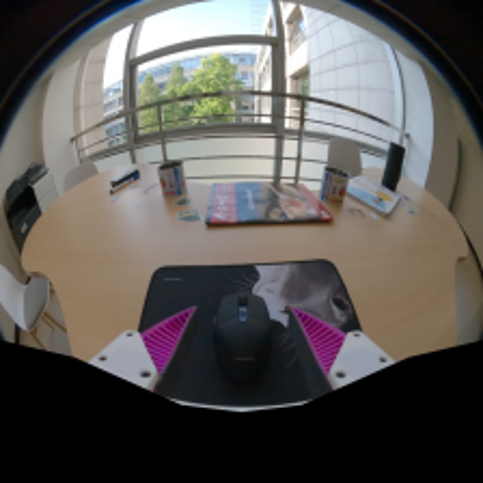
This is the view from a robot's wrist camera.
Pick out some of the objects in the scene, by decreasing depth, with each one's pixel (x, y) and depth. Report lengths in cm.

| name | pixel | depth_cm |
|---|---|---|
| white chair | [343, 154] | 120.1 |
| white booklet | [382, 199] | 48.5 |
| magazine | [246, 201] | 44.6 |
| printed mug | [171, 175] | 44.4 |
| printed mug | [335, 180] | 41.6 |
| small card | [190, 214] | 41.3 |
| black computer mouse | [242, 330] | 17.2 |
| black mouse pad | [192, 376] | 16.3 |

